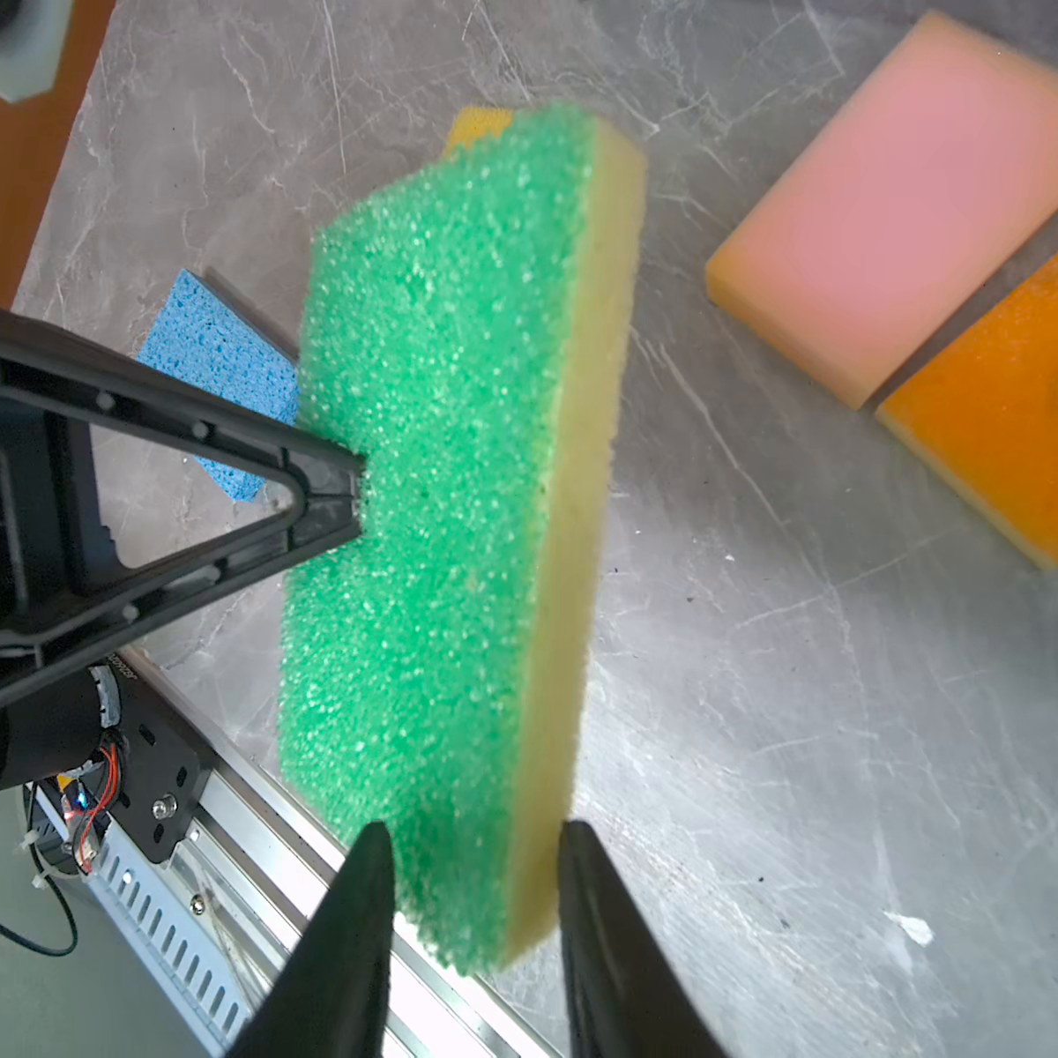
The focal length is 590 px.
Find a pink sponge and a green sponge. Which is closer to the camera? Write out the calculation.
Pink sponge: at (966, 137), depth ≈ 18.6 cm
Green sponge: at (473, 277), depth ≈ 9.3 cm
Comparison: 9.3 < 18.6
Closer: green sponge
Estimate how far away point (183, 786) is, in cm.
33.2
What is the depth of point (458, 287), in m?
0.095
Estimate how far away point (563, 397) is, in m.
0.083
